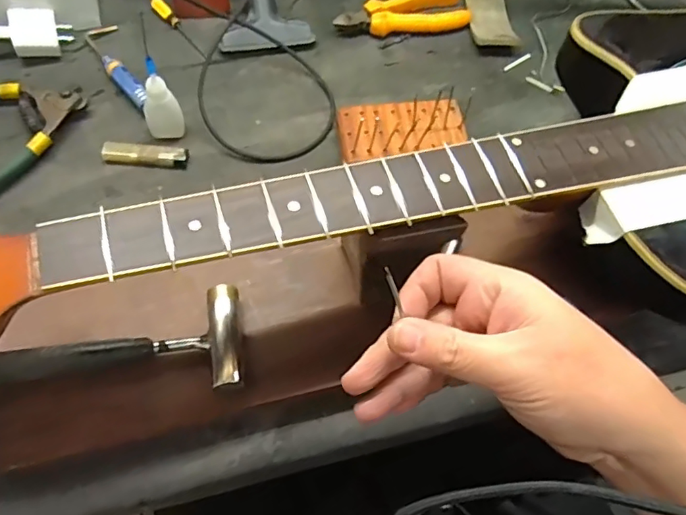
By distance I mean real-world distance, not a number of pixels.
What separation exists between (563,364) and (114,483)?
30.9 centimetres

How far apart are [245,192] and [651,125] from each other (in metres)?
0.302

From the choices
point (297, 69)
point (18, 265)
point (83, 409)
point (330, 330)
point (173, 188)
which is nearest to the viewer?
point (18, 265)

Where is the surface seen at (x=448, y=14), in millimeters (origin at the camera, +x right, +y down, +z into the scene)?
(120, -277, 616)

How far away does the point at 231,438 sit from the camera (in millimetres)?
375

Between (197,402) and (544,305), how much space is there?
0.237m

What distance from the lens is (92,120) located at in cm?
51.8

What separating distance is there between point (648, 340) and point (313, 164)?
33.5 cm

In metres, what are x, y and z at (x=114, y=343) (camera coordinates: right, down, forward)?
(-0.162, 0.061, 0.357)

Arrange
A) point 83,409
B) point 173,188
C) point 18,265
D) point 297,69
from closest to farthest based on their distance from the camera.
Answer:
point 18,265, point 83,409, point 173,188, point 297,69

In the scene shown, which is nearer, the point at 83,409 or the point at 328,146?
the point at 83,409

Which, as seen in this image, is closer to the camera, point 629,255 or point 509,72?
point 629,255

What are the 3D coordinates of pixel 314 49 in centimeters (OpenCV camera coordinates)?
(-3.3, -23.5, 59.8)

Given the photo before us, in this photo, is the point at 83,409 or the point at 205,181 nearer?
the point at 83,409

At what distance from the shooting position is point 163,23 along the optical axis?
1.960 ft

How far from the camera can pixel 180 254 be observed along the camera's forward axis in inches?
11.63

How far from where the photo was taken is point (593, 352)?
254 mm

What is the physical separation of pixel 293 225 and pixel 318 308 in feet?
0.360

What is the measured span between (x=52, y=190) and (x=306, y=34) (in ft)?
1.039

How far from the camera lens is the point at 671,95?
419 mm

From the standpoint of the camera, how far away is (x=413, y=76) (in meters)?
0.589

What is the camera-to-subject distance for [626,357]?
260 mm

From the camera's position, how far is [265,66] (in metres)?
0.579
